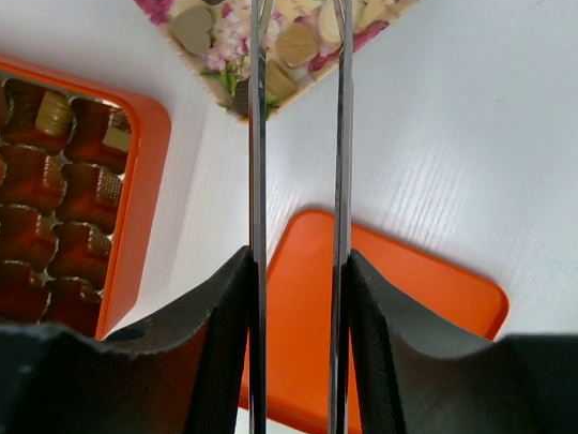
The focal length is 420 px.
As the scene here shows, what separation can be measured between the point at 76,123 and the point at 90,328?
0.15 m

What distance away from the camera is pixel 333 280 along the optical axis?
1.045 ft

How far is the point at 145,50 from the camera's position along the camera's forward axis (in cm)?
29.7

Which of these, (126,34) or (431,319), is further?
(126,34)

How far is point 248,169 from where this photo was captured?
0.31 m

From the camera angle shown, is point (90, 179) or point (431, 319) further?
point (90, 179)

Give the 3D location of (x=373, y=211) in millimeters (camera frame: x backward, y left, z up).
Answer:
(-314, -64, 4)

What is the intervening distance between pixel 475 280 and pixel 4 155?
346mm

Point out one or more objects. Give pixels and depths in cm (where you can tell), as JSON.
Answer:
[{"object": "lid", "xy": [412, 292]}, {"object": "box", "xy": [139, 196], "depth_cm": 28.8}]

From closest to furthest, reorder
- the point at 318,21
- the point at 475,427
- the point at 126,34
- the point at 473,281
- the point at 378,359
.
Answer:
the point at 475,427
the point at 378,359
the point at 318,21
the point at 126,34
the point at 473,281

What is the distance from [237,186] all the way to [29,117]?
150 millimetres

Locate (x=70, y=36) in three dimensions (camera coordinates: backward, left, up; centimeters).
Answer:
(-29.9, 15.5, 12.8)

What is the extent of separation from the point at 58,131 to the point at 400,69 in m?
0.24

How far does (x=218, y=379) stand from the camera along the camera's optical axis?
8.1 cm

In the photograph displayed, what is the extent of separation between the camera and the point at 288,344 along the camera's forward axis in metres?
0.35

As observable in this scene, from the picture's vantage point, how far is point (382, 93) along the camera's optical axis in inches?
11.45

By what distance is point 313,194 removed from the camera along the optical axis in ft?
1.03

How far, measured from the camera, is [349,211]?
311mm
